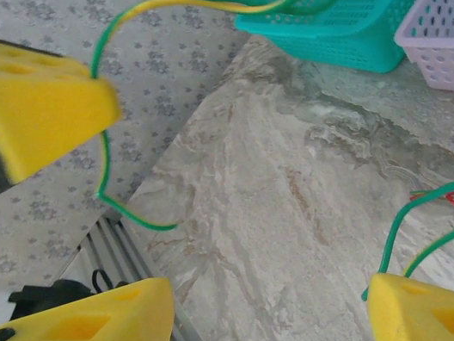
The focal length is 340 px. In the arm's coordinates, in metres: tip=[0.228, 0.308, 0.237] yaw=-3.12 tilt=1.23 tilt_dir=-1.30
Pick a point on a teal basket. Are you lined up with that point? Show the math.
Teal basket: pixel (350, 34)
Going straight down, the gripper lands: below the image
Gap right in the image ≈ 0.027 m
Gap up in the image ≈ 0.270 m
Image right, in the arm's axes = (cos(yaw), sin(yaw)) = (cos(-3.12), sin(-3.12)) = (-1.000, -0.022)
Image up, in the arm's axes = (-sin(yaw), cos(yaw)) = (0.022, -1.000)
Move = gap right × image right + gap up × image up = 0.027 × (-1.000, -0.022) + 0.270 × (0.022, -1.000) = (-0.021, -0.271) m
Goal = tip + move = (0.228, 0.308) + (-0.021, -0.271) = (0.207, 0.037) m
Length of the move = √((-0.021)² + (-0.271)²) = 0.272 m
Lined up (within 0.02 m)? 0.272 ≥ 0.02, so no
